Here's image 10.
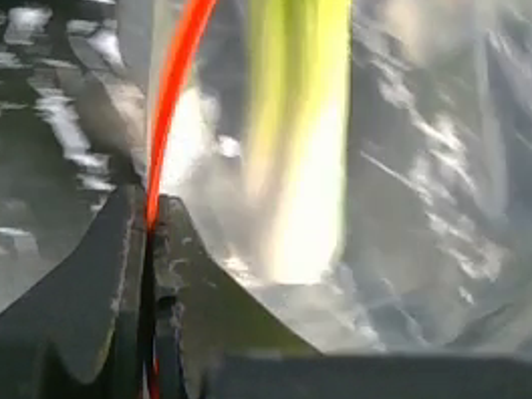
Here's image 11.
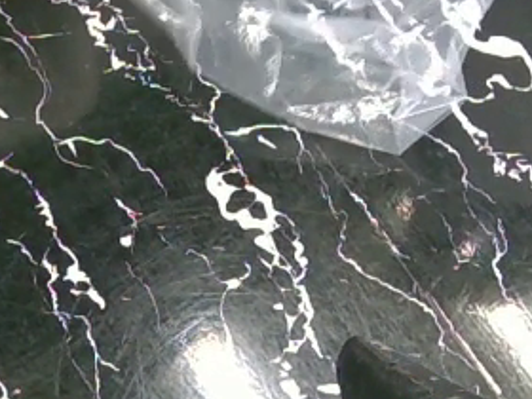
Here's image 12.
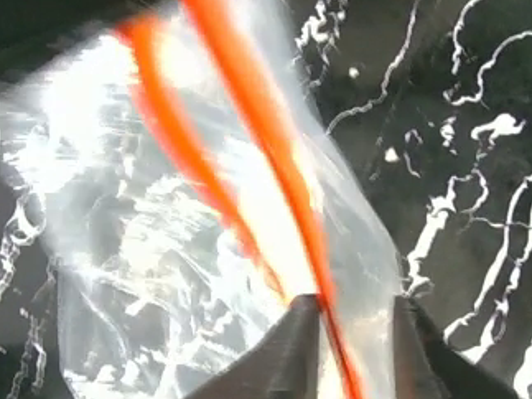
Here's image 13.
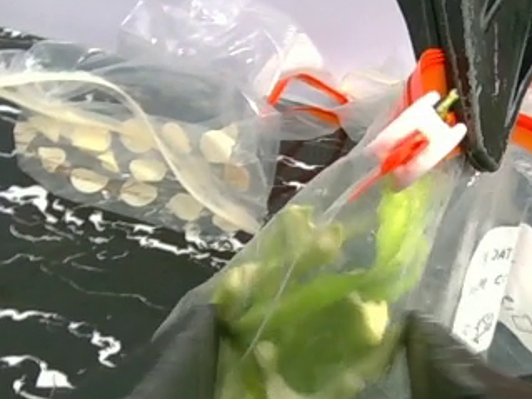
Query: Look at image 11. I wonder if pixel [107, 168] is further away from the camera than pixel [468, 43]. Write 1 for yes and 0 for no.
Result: 0
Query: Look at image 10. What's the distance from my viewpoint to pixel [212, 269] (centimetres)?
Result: Close to 10.3 cm.
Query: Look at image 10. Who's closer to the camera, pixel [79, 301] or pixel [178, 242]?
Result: Pixel [79, 301], it seems.
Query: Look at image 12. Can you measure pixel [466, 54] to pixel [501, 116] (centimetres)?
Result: Approximately 3.5 cm.
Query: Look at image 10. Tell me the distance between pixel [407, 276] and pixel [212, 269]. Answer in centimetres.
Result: About 42.3 cm.
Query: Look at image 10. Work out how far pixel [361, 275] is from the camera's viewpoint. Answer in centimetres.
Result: Depth: 49.4 cm.
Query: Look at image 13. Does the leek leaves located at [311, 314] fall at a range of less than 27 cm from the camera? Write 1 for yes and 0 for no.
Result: 1
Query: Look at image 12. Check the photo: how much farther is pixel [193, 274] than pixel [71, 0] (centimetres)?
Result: Around 20.9 cm, I think.
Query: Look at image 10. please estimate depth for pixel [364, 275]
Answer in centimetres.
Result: Estimated at 49.5 cm.
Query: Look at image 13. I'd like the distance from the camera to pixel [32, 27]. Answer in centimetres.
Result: Around 78.0 cm.
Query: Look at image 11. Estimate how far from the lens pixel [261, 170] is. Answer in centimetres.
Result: It's 39.4 cm away.
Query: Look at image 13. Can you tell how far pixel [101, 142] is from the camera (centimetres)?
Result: The camera is 55.3 cm from pixel [101, 142].
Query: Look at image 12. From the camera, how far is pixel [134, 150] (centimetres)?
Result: The camera is 39.5 cm from pixel [134, 150].
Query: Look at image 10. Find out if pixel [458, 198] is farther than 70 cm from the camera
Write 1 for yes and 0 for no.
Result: 0
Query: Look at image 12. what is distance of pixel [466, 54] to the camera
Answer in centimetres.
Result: Its depth is about 29.8 cm.
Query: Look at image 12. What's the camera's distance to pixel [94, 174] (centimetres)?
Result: The depth is 41.0 cm.
